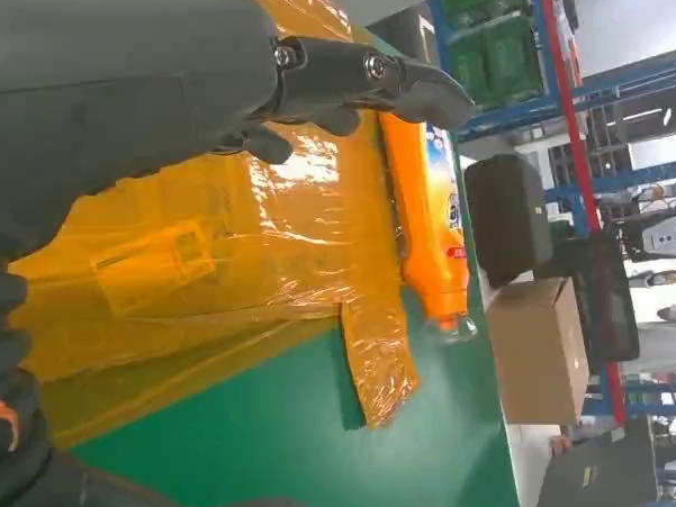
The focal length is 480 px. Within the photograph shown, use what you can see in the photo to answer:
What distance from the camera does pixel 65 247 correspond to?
22.9 centimetres

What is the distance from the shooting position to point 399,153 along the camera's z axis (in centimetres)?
52.0

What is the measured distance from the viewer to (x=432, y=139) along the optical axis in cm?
51.1

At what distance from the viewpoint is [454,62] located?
2.435 m

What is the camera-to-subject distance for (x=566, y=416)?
0.753m

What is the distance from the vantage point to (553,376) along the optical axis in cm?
75.7

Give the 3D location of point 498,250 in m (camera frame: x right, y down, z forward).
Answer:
(0.281, -0.006, 0.823)

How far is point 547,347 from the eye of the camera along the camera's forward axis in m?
0.760

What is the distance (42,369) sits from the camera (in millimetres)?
213

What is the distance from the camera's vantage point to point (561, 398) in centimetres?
75.4
